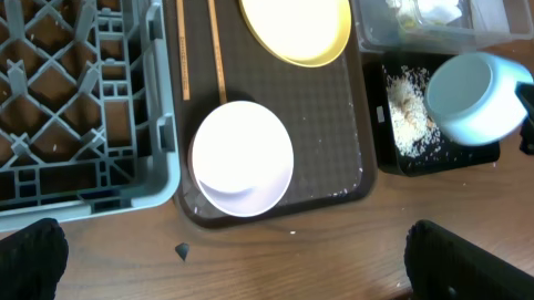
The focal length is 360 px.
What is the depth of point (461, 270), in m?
0.073
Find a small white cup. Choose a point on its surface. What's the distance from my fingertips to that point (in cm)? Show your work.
Where the fingertips would meet: at (227, 240), depth: about 9.5 cm
Small white cup: at (478, 112), depth: about 40.0 cm
Ahead = object depth - fingertip depth = 40.0 - 9.5 = 30.5 cm
Right of the fingertips: about 27.8 cm
Down from the fingertips: about -3.5 cm
Straight-line distance = sqrt(ahead^2 + right^2 + down^2) = sqrt(30.5^2 + 27.8^2 + (-3.5)^2) = 41.4 cm
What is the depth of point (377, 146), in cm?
52.9
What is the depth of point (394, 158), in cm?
49.9
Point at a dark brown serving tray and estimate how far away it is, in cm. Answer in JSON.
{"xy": [315, 96], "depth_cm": 49.5}
